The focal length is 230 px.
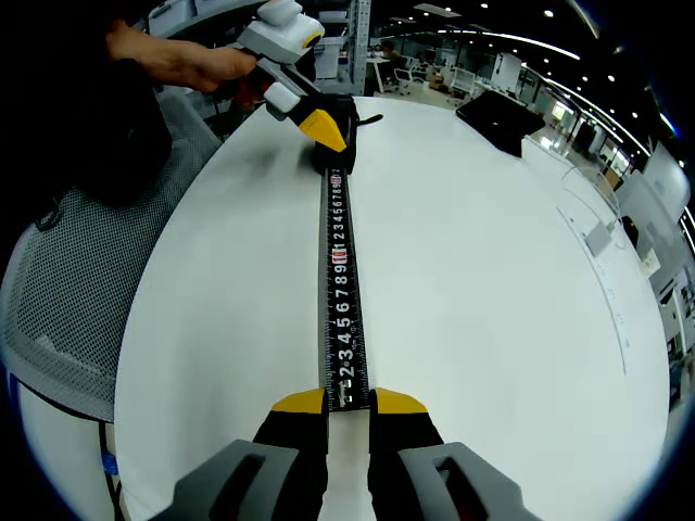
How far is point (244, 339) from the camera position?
140 millimetres

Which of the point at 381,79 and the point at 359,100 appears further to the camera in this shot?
the point at 381,79

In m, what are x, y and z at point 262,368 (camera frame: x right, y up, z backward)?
(-0.056, -0.059, -0.131)

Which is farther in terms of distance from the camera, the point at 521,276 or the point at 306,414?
the point at 521,276

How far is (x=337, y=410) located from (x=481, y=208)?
25.4 cm

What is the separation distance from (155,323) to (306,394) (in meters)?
0.149

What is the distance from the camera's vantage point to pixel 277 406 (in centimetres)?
8.0

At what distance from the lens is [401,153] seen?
282mm

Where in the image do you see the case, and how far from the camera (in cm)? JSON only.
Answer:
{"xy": [338, 121], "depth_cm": 19.6}

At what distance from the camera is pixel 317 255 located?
0.180 meters

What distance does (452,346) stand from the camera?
146 millimetres

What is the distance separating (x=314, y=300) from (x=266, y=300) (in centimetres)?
3.5

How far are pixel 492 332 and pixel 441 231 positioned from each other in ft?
0.341

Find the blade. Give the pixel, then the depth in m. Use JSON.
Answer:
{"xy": [342, 282], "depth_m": 0.150}

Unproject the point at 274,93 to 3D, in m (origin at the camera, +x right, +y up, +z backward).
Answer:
(-0.080, 0.190, -0.174)

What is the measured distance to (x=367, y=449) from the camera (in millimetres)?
107

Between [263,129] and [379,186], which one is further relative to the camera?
[263,129]

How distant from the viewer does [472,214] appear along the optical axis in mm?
224

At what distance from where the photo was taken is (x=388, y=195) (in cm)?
22.6
